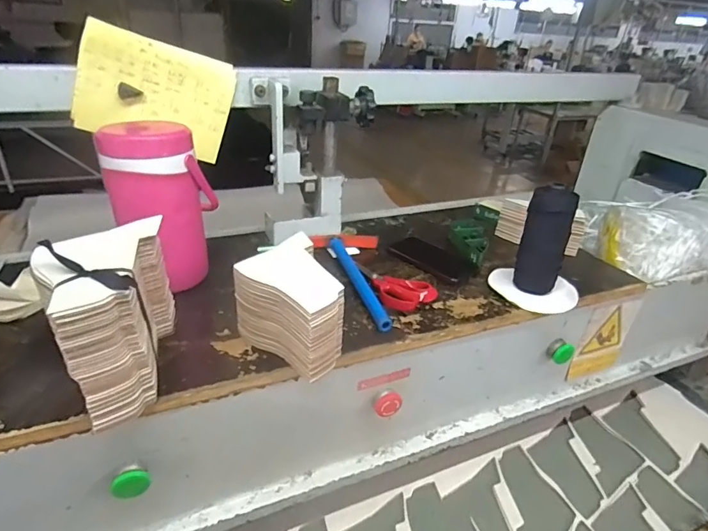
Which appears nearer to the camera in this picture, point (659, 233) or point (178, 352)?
point (178, 352)

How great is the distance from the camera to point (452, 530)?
68.8 cm

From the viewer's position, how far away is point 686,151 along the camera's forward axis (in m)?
1.00

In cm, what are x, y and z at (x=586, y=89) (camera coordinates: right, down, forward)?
(60.0, -45.4, 113.5)

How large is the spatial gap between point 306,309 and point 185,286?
0.971ft

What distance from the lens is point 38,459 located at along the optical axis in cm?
73.8

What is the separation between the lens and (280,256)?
56.6 centimetres

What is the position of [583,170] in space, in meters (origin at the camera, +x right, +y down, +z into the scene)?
(0.638, -0.266, 1.224)

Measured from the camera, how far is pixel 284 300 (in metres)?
0.50

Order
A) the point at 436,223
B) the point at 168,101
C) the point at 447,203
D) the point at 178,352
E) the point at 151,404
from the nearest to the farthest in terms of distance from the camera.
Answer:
the point at 151,404, the point at 178,352, the point at 168,101, the point at 436,223, the point at 447,203

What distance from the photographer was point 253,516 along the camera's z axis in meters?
0.61

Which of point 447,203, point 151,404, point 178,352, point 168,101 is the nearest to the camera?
point 151,404

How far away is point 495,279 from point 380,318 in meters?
0.24

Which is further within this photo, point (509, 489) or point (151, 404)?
point (509, 489)

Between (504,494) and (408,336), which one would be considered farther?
(504,494)

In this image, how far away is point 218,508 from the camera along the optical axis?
1.978 ft

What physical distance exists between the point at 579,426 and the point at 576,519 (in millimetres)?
216

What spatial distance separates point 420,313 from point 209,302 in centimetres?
31.2

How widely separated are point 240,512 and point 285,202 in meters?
1.49

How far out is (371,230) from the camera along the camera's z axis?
92.4cm

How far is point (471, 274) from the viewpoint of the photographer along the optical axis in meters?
0.76

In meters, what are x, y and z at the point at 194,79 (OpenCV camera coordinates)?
(-0.258, -0.300, 0.717)

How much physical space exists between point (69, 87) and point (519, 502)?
973mm
